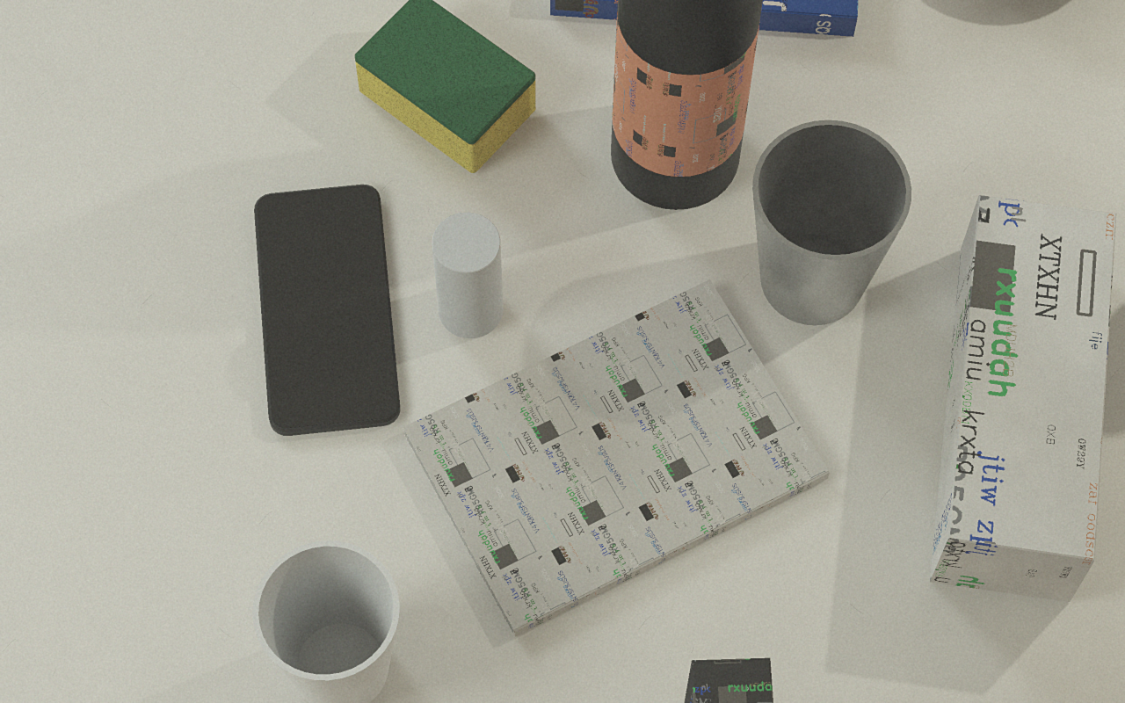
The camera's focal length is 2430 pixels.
Between pixel (x=1090, y=271) and the sponge at (x=446, y=82), what's the distance?
They're about 0.38 metres apart.
In this picture, how far from the camera is the sponge at (x=446, y=82)?
Its depth is about 1.40 metres.
Compute the depth of the book at (x=613, y=456) in camera coordinates.
That's 1.34 metres.
Depth of the cylinder at (x=468, y=274) from the viewer?
Roughly 1.30 metres.
Find the depth of the cup at (x=825, y=213).
Roughly 1.38 metres.
The cup at (x=825, y=213) and the book at (x=613, y=456): distance?
Roughly 0.19 metres in a straight line.
Determine whether pixel (x=274, y=392) is located at a distance greater than 3 metres from the camera.
Nope
